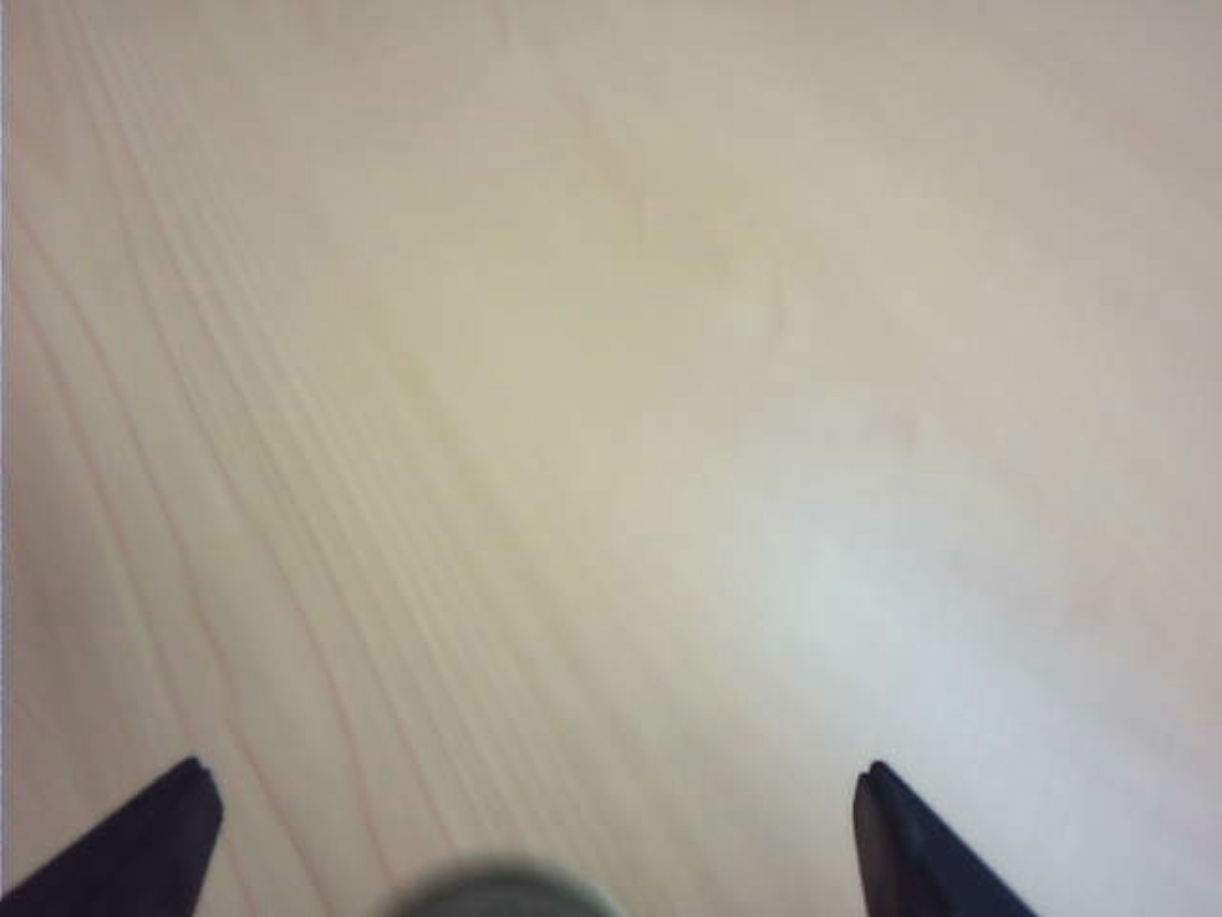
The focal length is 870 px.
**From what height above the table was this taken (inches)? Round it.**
9 inches.

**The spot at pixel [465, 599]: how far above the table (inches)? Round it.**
0 inches.

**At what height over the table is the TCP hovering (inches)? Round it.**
5 inches.

